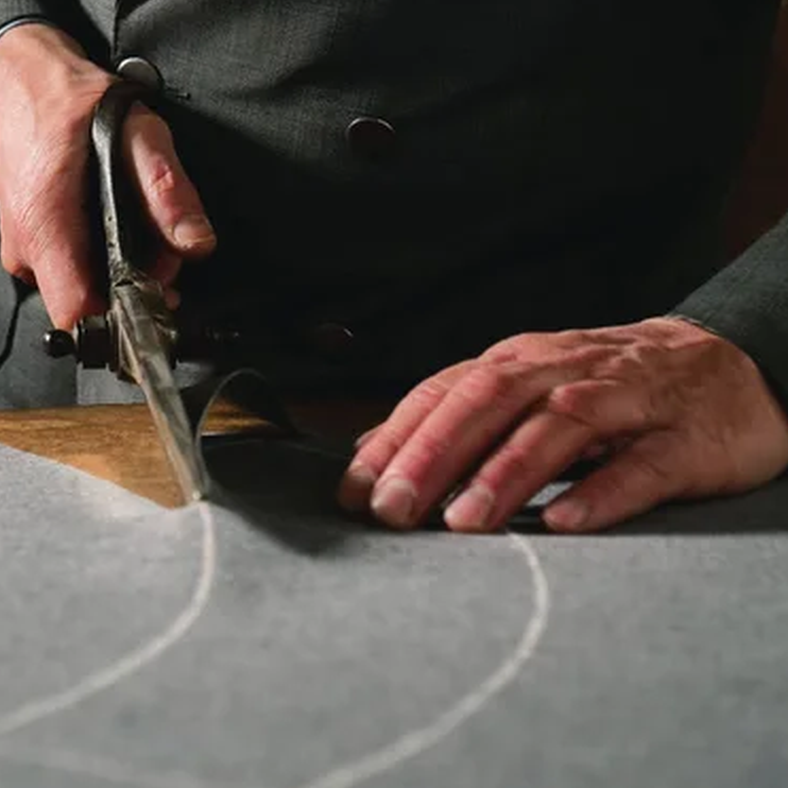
(1) What is the distance between the camera and the scissors in centimeters?
Solution: roughly 91 centimetres
